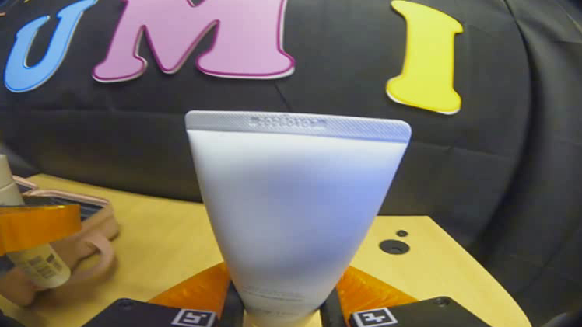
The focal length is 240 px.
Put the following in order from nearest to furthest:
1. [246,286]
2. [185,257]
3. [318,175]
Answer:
[318,175] < [246,286] < [185,257]

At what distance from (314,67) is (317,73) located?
1.3cm

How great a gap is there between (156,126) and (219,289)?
1.321ft

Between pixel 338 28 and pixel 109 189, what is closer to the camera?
pixel 338 28

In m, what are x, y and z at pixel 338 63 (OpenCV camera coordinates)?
(0.081, -0.195, 0.360)

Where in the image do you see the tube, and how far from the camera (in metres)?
(292, 216), 0.061 metres

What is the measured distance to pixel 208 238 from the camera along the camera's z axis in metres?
0.34

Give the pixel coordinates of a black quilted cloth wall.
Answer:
(521, 137)

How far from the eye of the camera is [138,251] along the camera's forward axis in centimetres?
26.5

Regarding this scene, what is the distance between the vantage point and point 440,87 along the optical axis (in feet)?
1.23

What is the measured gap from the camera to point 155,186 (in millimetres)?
458

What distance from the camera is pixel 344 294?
3.58 inches

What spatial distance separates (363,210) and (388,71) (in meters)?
0.40

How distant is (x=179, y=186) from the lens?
1.504 feet

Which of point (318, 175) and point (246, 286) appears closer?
point (318, 175)

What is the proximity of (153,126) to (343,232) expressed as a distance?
1.452 ft

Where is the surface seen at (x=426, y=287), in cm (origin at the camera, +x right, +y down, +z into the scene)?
(21.8, 21.4, 26.6)

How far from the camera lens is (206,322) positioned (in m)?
0.06

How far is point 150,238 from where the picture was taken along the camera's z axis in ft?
1.00
